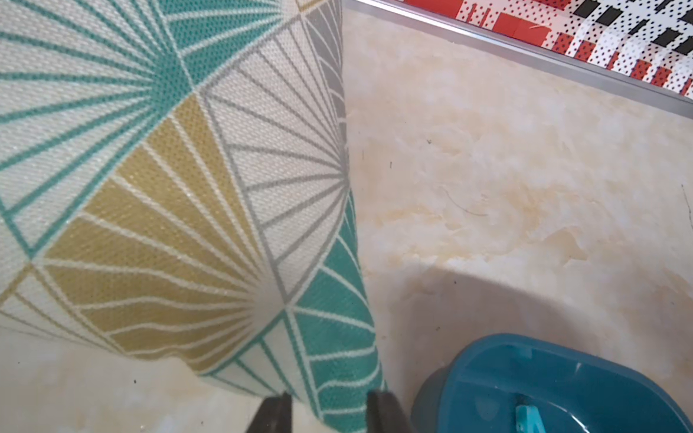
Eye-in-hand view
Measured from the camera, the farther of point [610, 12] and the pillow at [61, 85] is point [610, 12].
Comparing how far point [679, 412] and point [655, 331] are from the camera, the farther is point [655, 331].
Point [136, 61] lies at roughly 12.5 centimetres from the camera.
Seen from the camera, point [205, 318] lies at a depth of 13.8 centimetres.
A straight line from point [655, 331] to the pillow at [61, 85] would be 43.8 centimetres long.
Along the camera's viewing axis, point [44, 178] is 11.5 centimetres out.
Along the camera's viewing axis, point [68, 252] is 12.2 centimetres out.
